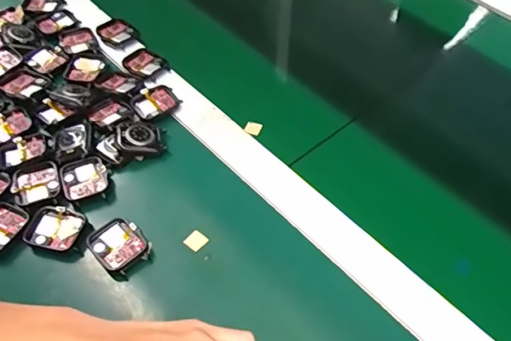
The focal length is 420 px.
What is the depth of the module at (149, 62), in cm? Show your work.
Opposite edges: (133, 52), (168, 70)
Actual size ~ 4.4 cm
Size in the image = sqrt((168 - 133)**2 + (70 - 52)**2) = 39 px
Distance from the camera = focal length * actual size / size in the image = 420 * 4.4 / 39 = 47.4 cm
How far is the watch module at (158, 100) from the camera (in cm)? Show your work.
Opposite edges: (134, 109), (175, 94)
Actual size ~ 4.5 cm
Size in the image = sqrt((175 - 134)**2 + (109 - 94)**2) = 44 px
Distance from the camera = focal length * actual size / size in the image = 420 * 4.5 / 44 = 43.0 cm
